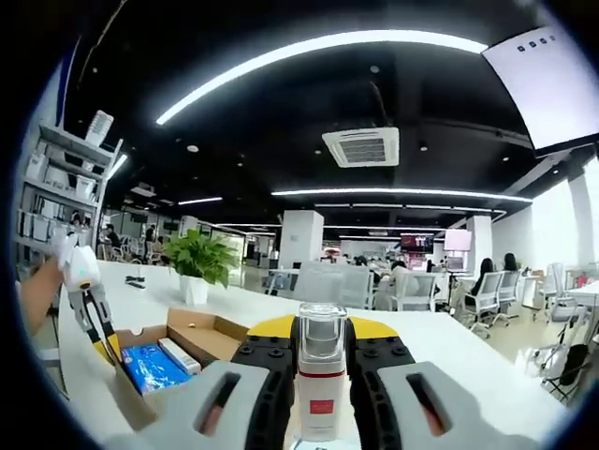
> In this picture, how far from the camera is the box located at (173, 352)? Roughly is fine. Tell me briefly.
0.23 m.
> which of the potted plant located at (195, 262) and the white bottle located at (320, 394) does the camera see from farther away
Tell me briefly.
Looks like the potted plant.
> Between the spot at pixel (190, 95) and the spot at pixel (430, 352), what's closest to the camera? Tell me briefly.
The spot at pixel (430, 352).
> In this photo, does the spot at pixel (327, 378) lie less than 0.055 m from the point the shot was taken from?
No
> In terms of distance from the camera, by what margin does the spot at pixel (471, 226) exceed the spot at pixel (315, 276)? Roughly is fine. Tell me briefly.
Around 3.33 m deeper.
